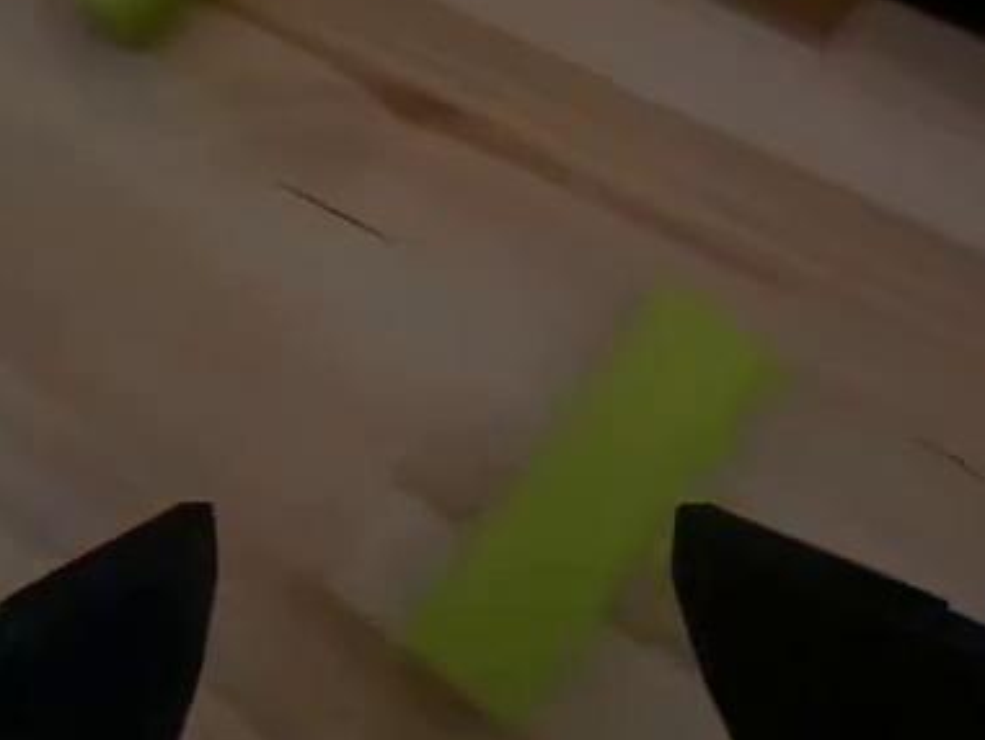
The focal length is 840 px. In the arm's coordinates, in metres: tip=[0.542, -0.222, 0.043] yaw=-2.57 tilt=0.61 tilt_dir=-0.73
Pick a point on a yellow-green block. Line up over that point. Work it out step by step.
Yellow-green block: at (515, 611)
Where the gripper would land: (470, 540)
Gap right in the picture ≈ 0.007 m
Gap up in the picture ≈ -0.012 m
Picture right, in the arm's axes = (cos(yaw), sin(yaw)) = (cos(-2.57), sin(-2.57)) = (-0.841, -0.541)
Picture up, in the arm's axes = (-sin(yaw), cos(yaw)) = (0.541, -0.841)
Move = gap right × picture right + gap up × picture up = 0.007 × (-0.841, -0.541) + (-0.012) × (0.541, -0.841) = (-0.012, 0.006) m
Target = tip + move = (0.542, -0.222) + (-0.012, 0.006) = (0.530, -0.216) m
Length of the move = √((-0.012)² + 0.006²) = 0.013 m
Lined up before moving (within 0.02 m)? 0.013 < 0.02, so yes
